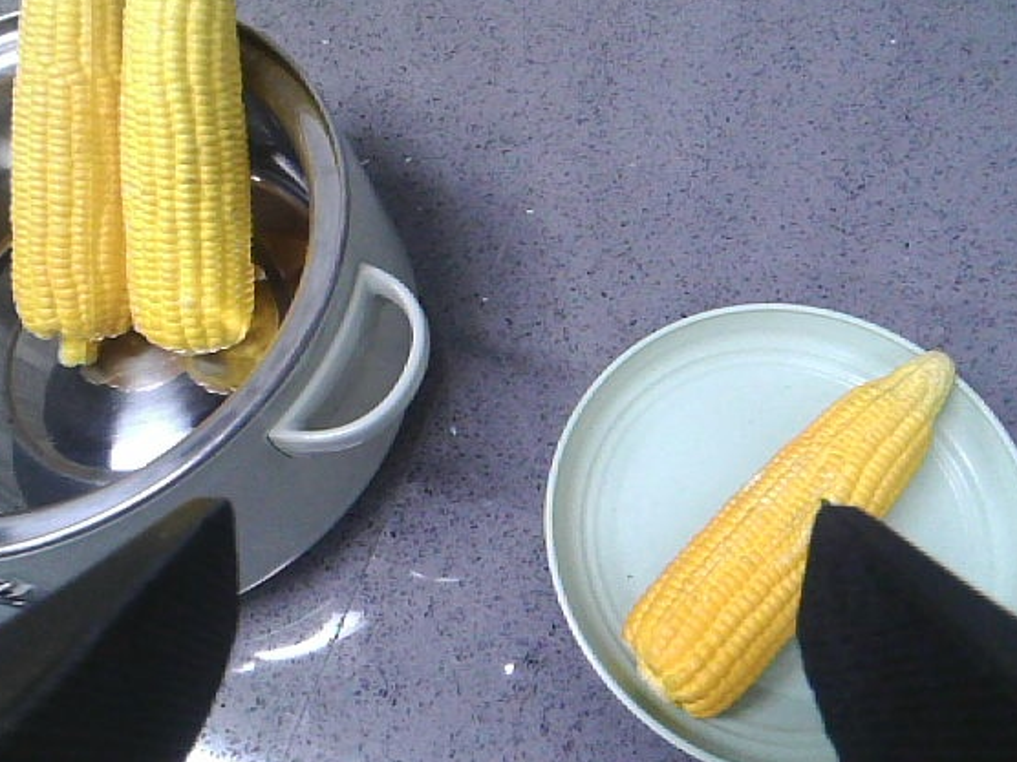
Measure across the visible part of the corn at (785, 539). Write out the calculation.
Actual span ~ 18.1 cm
Endpoints: (654, 688), (947, 357)
Span in pixels = sqrt((947 - 654)**2 + (688 - 357)**2) = 442 px
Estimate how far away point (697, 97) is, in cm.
50.4
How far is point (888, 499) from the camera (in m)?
0.353
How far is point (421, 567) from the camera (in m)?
0.404
